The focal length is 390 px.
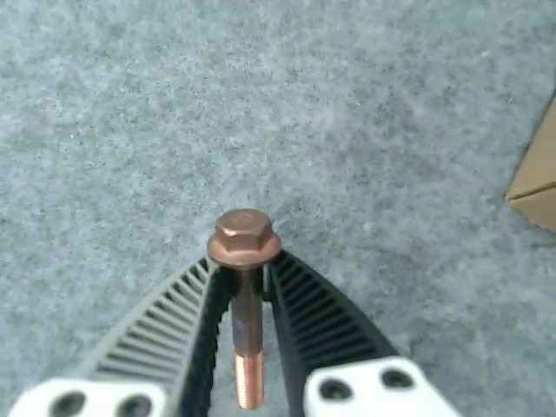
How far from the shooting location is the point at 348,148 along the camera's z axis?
0.17m

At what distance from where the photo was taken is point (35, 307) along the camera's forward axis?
5.70 inches

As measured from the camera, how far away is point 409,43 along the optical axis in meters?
0.18

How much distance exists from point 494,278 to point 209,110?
5.36 inches

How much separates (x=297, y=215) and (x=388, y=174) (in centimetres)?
4.3

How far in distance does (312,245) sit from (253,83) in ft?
0.24

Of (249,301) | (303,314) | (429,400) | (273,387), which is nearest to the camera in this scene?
(429,400)

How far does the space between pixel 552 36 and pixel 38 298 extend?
255mm

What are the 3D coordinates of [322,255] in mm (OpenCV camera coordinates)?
(18, 18, 156)

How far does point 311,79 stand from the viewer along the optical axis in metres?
0.17

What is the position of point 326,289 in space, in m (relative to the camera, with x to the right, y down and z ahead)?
(0.013, 0.021, 0.103)

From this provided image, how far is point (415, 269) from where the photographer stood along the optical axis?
0.16 meters

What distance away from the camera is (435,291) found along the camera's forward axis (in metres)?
0.16

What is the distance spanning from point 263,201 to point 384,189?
51mm

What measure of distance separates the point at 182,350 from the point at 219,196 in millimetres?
82

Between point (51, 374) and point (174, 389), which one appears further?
point (51, 374)

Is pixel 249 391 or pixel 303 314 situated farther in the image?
pixel 249 391

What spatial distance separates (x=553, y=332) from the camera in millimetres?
157

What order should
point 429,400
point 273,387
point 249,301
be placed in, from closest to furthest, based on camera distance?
point 429,400 → point 249,301 → point 273,387

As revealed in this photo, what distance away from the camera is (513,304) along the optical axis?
0.517 feet

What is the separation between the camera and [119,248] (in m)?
0.15

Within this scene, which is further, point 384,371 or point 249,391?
point 249,391

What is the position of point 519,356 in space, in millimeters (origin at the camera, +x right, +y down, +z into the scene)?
(94, 57, 153)
